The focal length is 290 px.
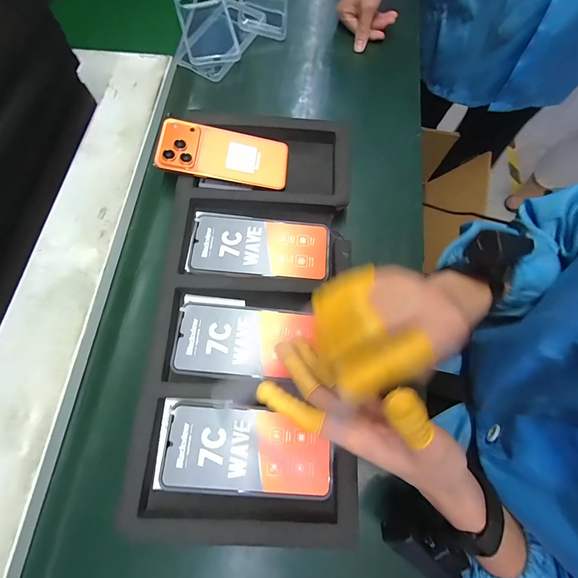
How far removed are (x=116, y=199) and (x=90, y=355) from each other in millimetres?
193

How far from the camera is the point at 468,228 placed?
1.097 ft

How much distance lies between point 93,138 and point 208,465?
0.436 m

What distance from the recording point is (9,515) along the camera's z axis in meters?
0.266

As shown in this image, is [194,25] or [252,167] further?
[194,25]

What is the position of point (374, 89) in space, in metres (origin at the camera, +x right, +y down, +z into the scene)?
(0.135, -0.317, 0.462)

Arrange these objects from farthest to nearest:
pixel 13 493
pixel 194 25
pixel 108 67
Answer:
1. pixel 194 25
2. pixel 108 67
3. pixel 13 493

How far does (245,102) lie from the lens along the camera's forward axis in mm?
474

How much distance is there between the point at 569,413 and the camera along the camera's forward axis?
0.731ft

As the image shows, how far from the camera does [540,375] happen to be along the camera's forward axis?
0.851ft

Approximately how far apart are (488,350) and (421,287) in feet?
0.586

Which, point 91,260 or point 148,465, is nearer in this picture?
point 148,465

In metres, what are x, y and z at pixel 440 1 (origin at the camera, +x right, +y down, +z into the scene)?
(0.270, -0.515, 0.519)

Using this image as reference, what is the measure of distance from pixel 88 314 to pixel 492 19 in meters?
0.774

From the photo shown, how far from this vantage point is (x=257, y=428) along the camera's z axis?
294mm

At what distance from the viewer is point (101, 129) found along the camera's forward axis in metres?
0.401

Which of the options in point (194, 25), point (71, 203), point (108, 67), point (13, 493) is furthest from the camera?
point (194, 25)

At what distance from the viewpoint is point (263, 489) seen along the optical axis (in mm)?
275

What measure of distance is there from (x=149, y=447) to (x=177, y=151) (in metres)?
0.338

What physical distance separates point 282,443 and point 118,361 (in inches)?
7.91

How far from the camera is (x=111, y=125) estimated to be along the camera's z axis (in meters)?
0.403

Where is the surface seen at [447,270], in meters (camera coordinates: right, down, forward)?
(0.158, -0.019, 0.290)
